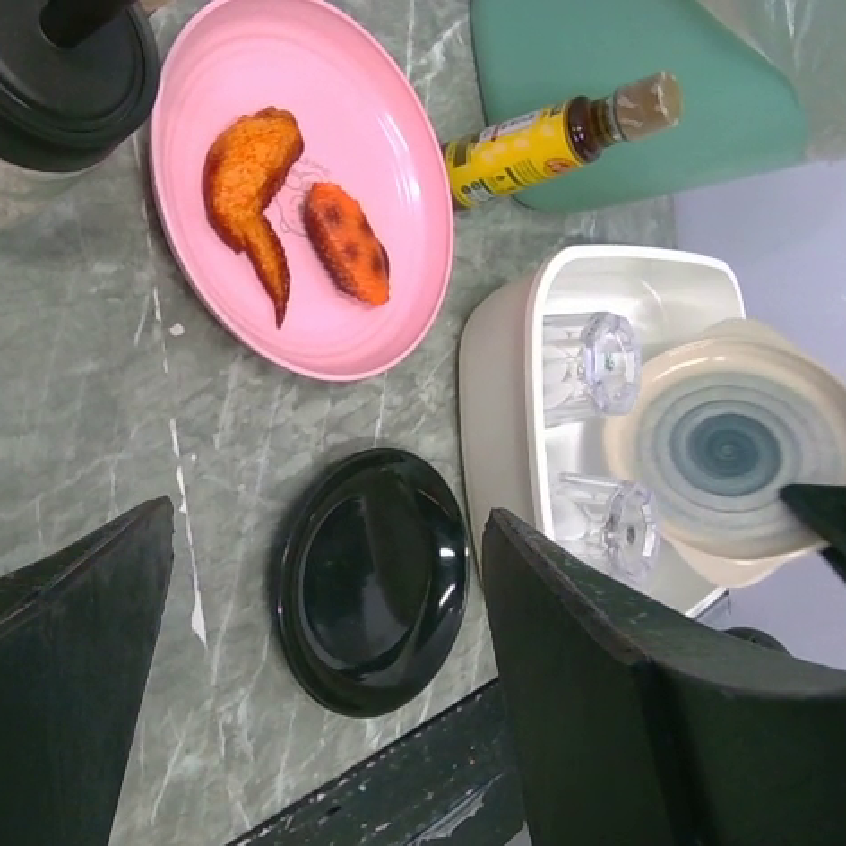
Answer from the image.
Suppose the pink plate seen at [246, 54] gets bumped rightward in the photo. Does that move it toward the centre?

Yes.

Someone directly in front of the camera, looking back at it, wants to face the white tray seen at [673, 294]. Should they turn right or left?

Left.

